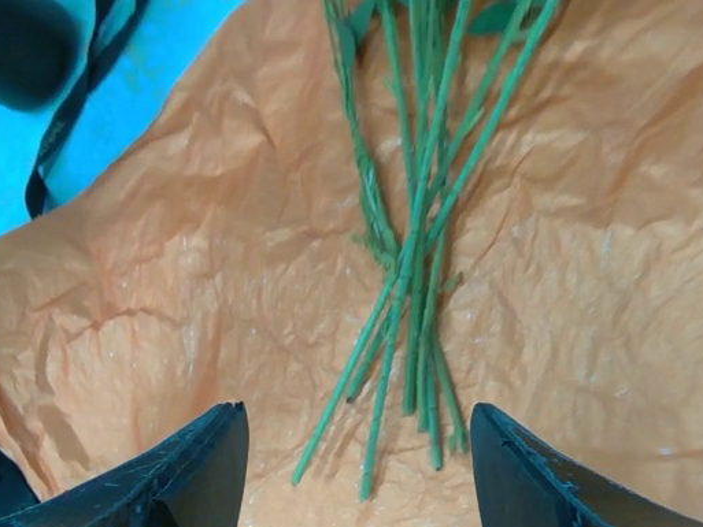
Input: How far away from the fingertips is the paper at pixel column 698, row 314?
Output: 17.6 centimeters
